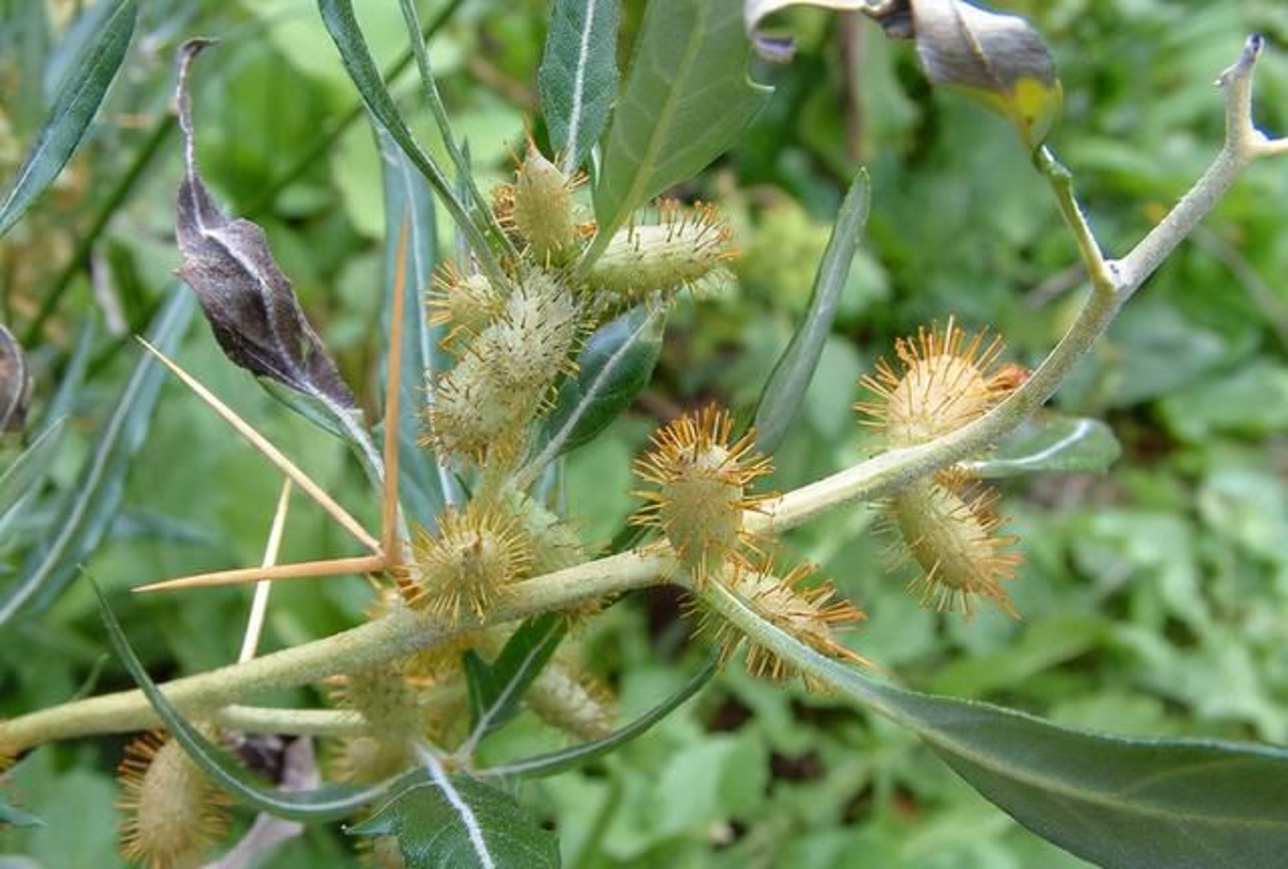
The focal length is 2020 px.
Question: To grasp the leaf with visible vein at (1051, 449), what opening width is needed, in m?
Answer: about 0.005 m

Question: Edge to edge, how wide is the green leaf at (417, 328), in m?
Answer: about 0.005 m

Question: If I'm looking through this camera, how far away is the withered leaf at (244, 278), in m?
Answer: about 0.147 m

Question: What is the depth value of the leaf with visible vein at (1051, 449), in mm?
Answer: about 169 mm

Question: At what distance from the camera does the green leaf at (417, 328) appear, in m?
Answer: about 0.175 m

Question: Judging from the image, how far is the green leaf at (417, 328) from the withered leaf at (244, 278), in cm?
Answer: about 2.9 cm

